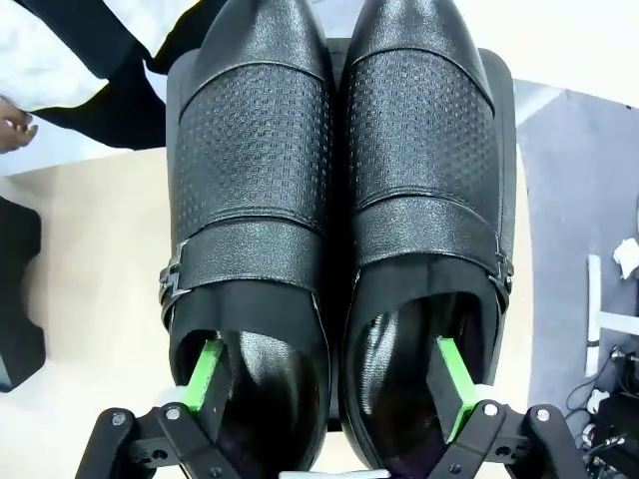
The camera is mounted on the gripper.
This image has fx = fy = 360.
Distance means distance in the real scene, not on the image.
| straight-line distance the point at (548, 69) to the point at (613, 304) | 131 cm |
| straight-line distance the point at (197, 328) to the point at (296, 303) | 3 cm |
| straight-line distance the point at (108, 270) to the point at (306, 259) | 26 cm |
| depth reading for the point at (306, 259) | 12 cm |
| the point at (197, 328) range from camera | 11 cm |
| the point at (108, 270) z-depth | 30 cm |
